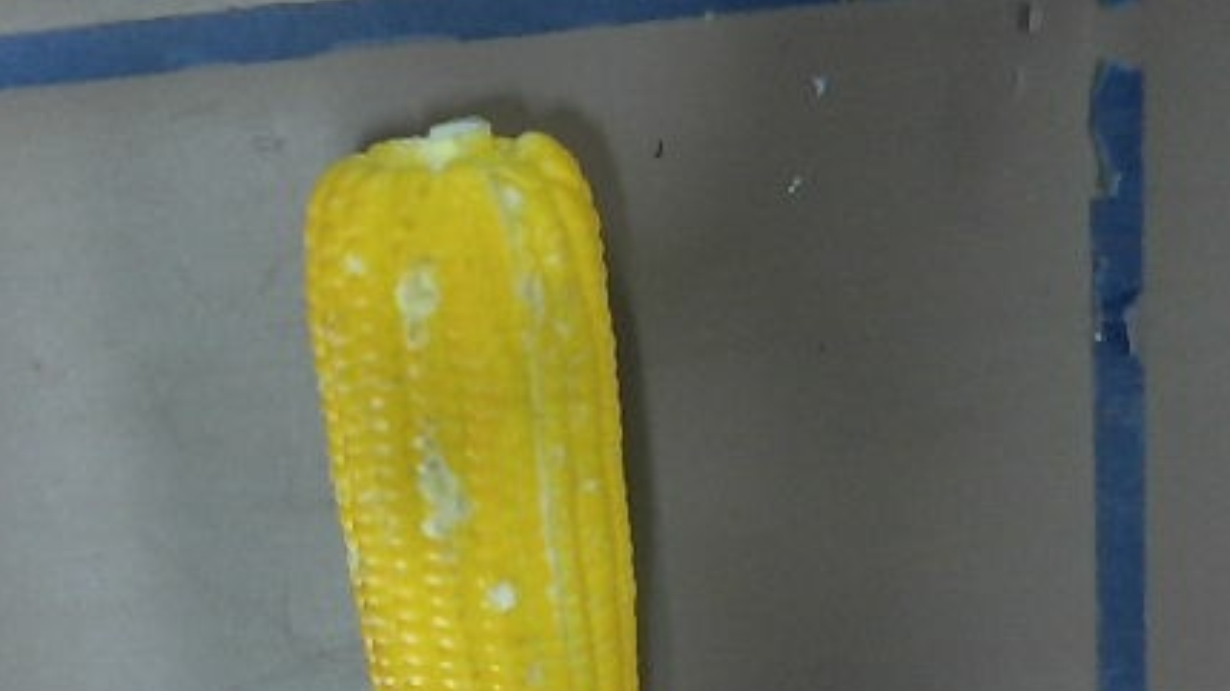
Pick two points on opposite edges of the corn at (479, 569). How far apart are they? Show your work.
Physical span ≈ 4.8 cm
Edge pixels: (352, 586), (628, 550)
Span in the image = sqrt((628 - 352)^2 + (586 - 550)^2) = 278 px
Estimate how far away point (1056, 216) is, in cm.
25.1
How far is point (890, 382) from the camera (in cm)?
25.8
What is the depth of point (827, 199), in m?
0.251
